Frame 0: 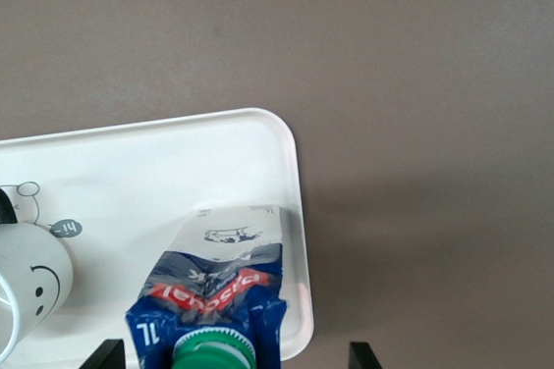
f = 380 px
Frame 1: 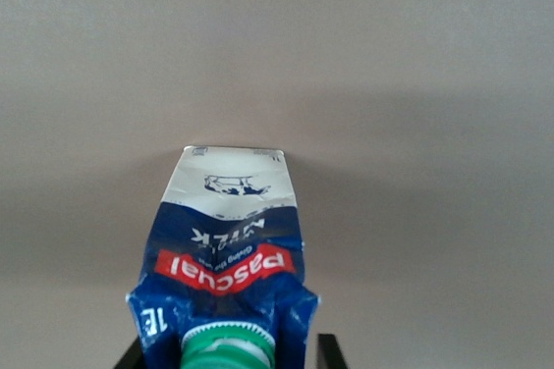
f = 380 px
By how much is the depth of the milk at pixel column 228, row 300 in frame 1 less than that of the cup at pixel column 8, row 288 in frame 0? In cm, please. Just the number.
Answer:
11.4
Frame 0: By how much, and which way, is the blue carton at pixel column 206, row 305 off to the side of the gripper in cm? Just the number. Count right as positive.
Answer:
-1.3
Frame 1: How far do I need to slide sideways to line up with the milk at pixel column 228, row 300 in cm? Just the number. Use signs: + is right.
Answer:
-0.2
